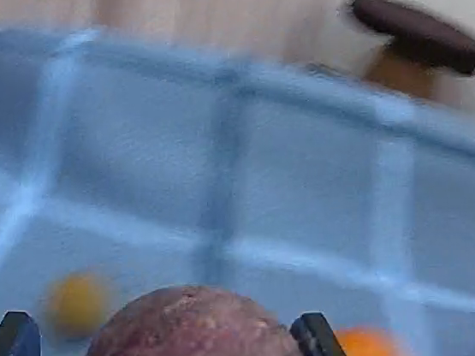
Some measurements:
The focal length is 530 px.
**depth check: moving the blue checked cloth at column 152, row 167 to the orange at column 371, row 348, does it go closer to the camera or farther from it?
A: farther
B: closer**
B

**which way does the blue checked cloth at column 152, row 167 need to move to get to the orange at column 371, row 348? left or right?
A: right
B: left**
A

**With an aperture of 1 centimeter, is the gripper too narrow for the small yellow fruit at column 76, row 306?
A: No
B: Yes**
B

